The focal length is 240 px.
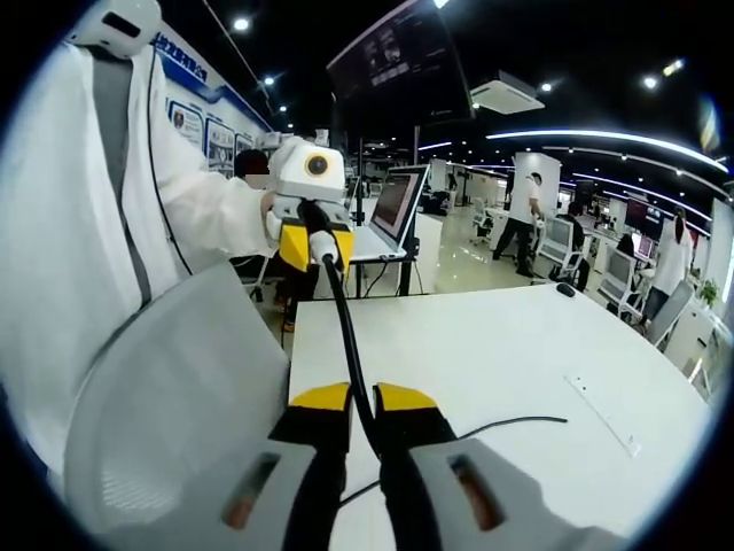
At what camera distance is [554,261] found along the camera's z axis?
2087 mm

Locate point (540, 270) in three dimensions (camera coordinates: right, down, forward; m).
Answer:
(2.596, -0.091, 2.930)

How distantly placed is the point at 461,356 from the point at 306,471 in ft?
1.642

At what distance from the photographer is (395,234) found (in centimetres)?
66.6

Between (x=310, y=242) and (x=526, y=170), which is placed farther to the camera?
(x=526, y=170)

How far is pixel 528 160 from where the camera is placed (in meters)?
4.520

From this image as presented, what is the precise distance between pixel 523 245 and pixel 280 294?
11.403 feet

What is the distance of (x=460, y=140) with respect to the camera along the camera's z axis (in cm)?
484.7

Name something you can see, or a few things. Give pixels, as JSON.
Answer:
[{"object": "cable", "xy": [349, 343]}]

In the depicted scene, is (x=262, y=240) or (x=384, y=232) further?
(x=384, y=232)

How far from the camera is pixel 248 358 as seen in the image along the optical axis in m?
0.336

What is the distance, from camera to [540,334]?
0.532m

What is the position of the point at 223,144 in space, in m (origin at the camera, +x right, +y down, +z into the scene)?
(-1.709, -1.572, 2.177)

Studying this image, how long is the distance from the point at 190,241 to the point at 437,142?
236.66 inches

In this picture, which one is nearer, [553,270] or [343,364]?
[343,364]

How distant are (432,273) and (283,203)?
222.7 cm

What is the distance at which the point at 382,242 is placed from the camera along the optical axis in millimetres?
714

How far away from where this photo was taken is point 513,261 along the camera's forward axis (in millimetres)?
3752
